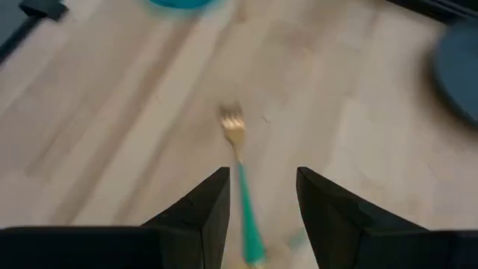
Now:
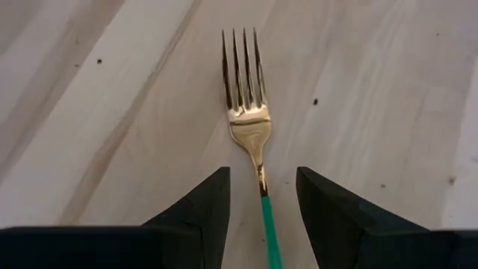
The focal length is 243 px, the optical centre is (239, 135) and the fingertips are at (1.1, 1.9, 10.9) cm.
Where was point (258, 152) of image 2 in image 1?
[239, 144]
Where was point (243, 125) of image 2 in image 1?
[231, 131]
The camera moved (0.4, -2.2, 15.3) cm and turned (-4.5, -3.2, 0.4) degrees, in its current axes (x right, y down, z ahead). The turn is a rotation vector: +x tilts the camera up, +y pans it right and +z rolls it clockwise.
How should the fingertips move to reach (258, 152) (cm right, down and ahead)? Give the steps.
In image 1: (239, 144)
Lens distortion: small
Corrected for the turn = (239, 144) rotated by (4.5, 3.2, -0.4) degrees = (253, 125)
Shift in y = 125 - 152 = -27 px
Pixels from centre = 125 - 135 = -10 px
Depth = (focal length × move down - pixels from centre × move ahead) / shift = (243 × (-2.2) - (-10) × 15.3) / (-27) = (-534.6 - (-153)) / (-27) = -381.6 / (-27) = 14.1 cm
Right of the camera = (x - centre x) × depth / focal length = (258 - 239) × 14.1 / 243 = 1.1 cm
Down from the camera = (y - centre y) × depth / focal length = (152 - 135) × 14.1 / 243 = 1.0 cm
Offset = (right, down, depth) - fingertips = (1.1, 1.0, 14.1) - (1.1, 1.9, 10.9) = (0.0, -0.9, 3.2) cm
Would the fingertips close on that exact spot? no
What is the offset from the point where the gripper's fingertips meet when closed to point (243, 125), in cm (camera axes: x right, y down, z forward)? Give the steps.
In image 1: (231, 131)
Lens distortion: small
Corrected for the turn = (231, 131) rotated by (4.5, 3.2, -0.4) degrees = (244, 112)
Shift in y = 112 - 125 = -13 px
Pixels from centre = 112 - 135 = -23 px
Depth = (focal length × move down - pixels from centre × move ahead) / shift = (243 × (-2.2) - (-23) × 15.3) / (-13) = (-534.6 - (-351.9)) / (-13) = -182.7 / (-13) = 14.1 cm
Right of the camera = (x - centre x) × depth / focal length = (243 - 239) × 14.1 / 243 = 0.2 cm
Down from the camera = (y - centre y) × depth / focal length = (125 - 135) × 14.1 / 243 = -0.6 cm
Offset = (right, down, depth) - fingertips = (0.2, -0.6, 14.1) - (1.1, 1.9, 10.9) = (-0.9, -2.5, 3.2) cm
Would the fingertips close on that exact spot? no
